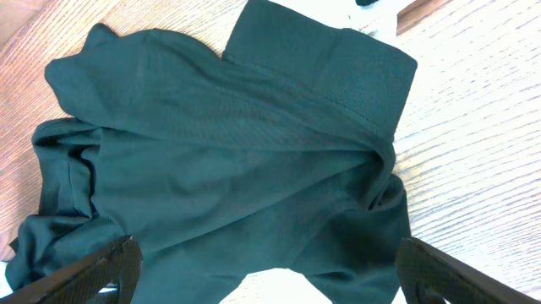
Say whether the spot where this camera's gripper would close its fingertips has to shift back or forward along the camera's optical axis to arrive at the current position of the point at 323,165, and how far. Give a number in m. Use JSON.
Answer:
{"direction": "forward", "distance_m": 0.166}

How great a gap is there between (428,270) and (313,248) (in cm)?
19.2

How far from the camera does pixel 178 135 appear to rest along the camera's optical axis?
308 millimetres

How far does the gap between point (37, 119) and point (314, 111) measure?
0.41 meters

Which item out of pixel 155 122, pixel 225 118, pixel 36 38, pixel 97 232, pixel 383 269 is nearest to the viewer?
pixel 383 269

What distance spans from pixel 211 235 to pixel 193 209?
0.04m

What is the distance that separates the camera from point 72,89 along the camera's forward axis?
344 mm

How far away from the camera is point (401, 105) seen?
0.23m

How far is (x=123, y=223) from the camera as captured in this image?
1.082 feet

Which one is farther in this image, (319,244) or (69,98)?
(69,98)

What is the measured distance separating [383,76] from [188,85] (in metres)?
0.20

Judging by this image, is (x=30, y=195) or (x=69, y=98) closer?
(x=69, y=98)

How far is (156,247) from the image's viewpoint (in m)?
0.31

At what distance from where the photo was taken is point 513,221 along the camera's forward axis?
0.758 ft

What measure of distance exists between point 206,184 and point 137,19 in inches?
8.86

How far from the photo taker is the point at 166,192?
1.040 ft

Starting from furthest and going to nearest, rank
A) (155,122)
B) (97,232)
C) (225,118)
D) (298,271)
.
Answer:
1. (97,232)
2. (155,122)
3. (225,118)
4. (298,271)

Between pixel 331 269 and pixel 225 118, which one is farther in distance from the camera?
pixel 225 118

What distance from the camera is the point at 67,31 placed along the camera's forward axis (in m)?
0.37

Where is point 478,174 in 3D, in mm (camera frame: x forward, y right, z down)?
(237, 183, 21)

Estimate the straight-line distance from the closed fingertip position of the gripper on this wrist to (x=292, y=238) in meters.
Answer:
0.18

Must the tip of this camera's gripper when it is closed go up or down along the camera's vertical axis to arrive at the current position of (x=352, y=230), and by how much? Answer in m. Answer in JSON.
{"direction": "down", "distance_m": 0.040}

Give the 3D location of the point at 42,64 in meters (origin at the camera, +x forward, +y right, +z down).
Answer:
(0.391, -0.324, -0.124)

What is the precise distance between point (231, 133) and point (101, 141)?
0.579 feet

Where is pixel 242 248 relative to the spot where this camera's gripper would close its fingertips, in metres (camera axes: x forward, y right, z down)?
(0.189, -0.027, 0.067)

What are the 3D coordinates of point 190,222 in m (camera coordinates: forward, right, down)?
(0.306, -0.087, 0.080)

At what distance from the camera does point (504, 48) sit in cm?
22.8
